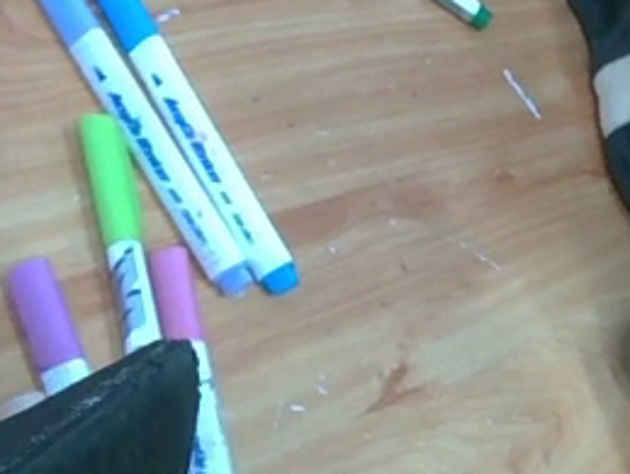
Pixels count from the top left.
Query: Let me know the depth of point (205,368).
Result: It's about 28.0 cm away.
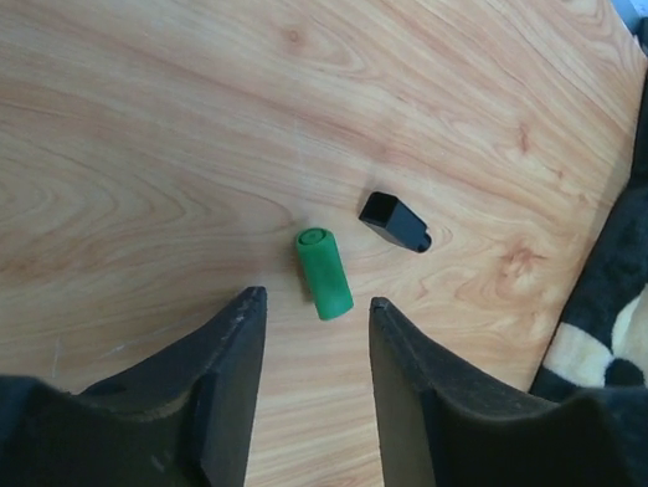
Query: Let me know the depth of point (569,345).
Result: It's about 33.5 cm away.
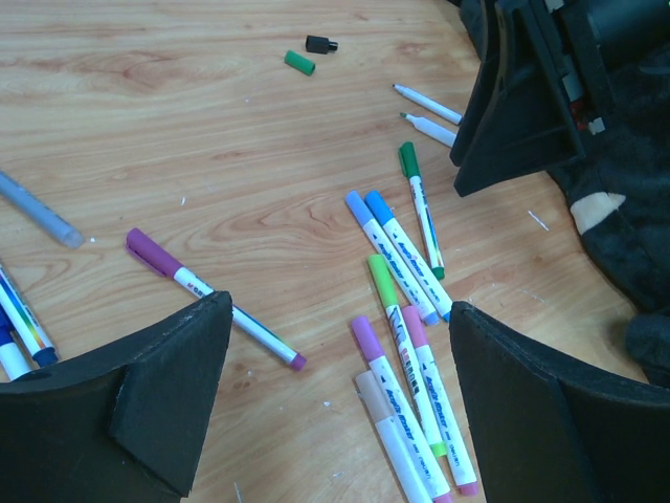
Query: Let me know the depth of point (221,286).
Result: It's about 27.3 cm away.
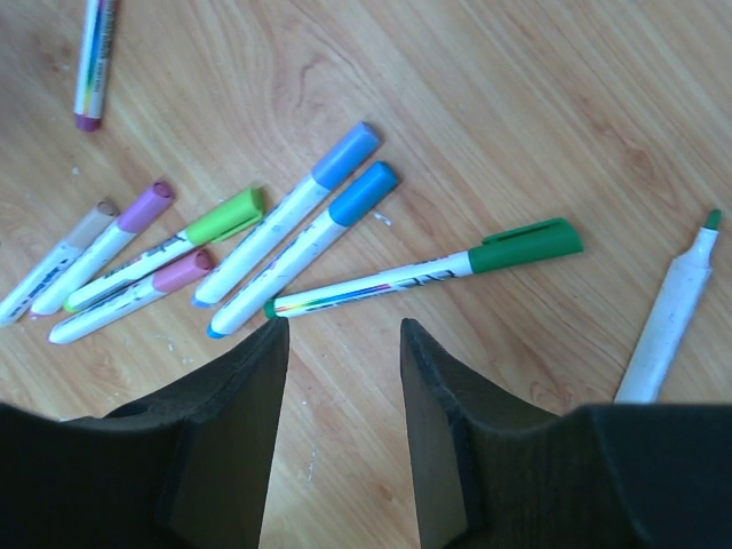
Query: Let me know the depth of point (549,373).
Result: It's about 19.1 cm away.
